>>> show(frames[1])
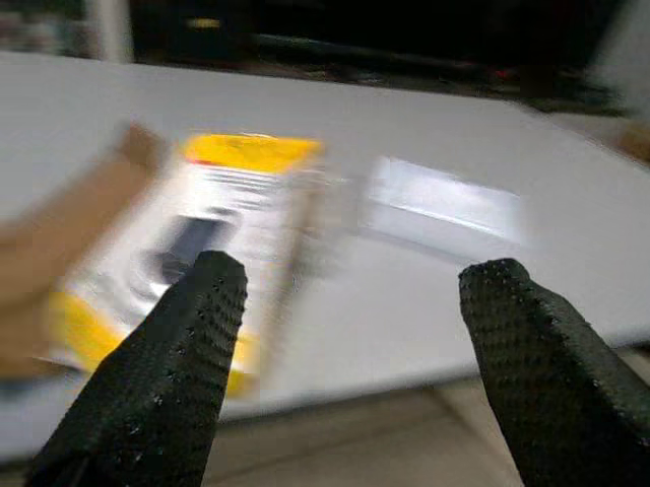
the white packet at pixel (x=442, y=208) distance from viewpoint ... 363 mm
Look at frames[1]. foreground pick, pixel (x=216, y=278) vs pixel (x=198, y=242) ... pixel (x=216, y=278)
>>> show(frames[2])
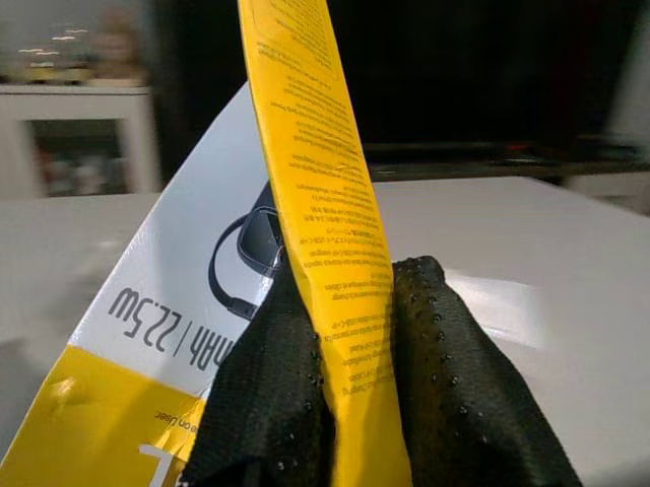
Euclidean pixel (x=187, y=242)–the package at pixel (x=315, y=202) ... 51 mm
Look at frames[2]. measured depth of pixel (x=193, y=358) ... 110 mm
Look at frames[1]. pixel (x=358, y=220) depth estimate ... 380 mm
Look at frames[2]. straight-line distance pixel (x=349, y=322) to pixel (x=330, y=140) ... 49 mm
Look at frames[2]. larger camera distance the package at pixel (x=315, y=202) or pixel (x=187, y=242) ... pixel (x=187, y=242)
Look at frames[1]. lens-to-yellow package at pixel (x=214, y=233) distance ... 254 mm
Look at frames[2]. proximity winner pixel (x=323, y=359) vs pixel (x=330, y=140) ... pixel (x=323, y=359)
